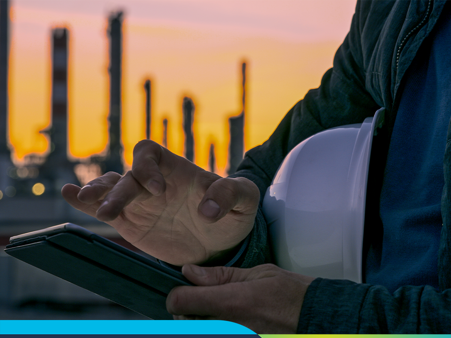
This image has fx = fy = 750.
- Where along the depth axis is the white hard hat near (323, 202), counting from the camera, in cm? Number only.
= 96.6
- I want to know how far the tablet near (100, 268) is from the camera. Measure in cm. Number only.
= 72.6
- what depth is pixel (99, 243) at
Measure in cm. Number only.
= 70.3
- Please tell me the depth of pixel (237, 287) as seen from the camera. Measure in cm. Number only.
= 73.3
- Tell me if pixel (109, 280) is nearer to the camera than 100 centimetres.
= yes
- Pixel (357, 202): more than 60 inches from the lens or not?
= no
